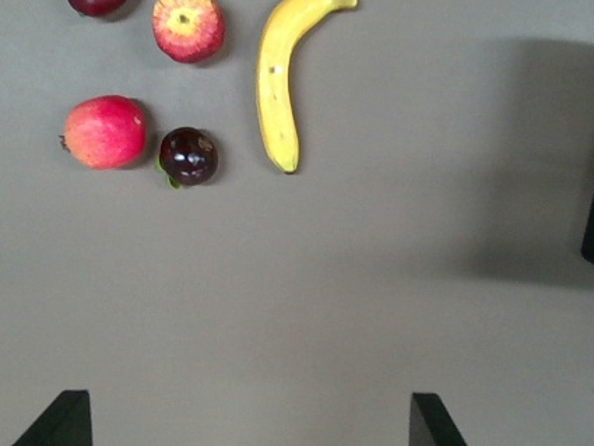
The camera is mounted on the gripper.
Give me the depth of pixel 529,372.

about 63.0 centimetres

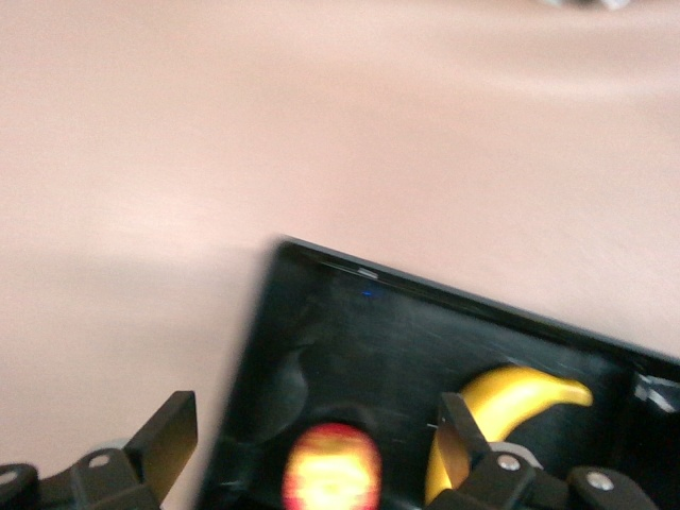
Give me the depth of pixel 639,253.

about 34.1 centimetres

